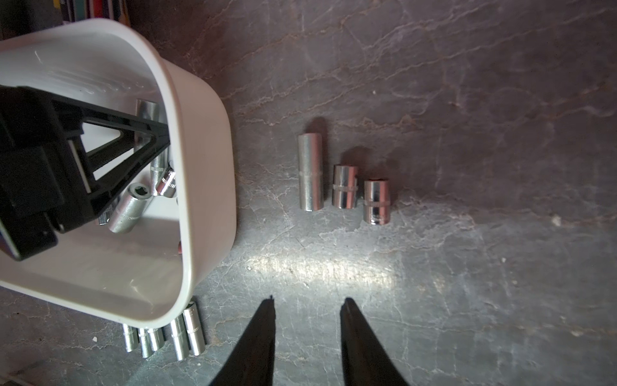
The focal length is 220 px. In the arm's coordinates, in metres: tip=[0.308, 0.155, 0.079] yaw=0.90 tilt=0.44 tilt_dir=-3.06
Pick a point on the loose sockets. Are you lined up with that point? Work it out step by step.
Loose sockets: pixel (129, 206)
Where the gripper would land: (335, 249)
Gap right in the image ≈ -0.185 m
Gap up in the image ≈ 0.021 m
Image right, in the arm's axes = (cos(yaw), sin(yaw)) = (cos(0.90), sin(0.90)) = (0.622, 0.783)
Image up, in the arm's axes = (-sin(yaw), cos(yaw)) = (-0.783, 0.622)
Move = gap right · image right + gap up · image up = -0.185 · (0.622, 0.783) + 0.021 · (-0.783, 0.622) = (-0.132, -0.132) m
New position = tip + move = (0.308, 0.155) + (-0.132, -0.132) = (0.176, 0.023) m
Length of the move = √((-0.132)² + (-0.132)²) = 0.187 m
Lined up (within 0.02 m)? 0.187 ≥ 0.02, so no
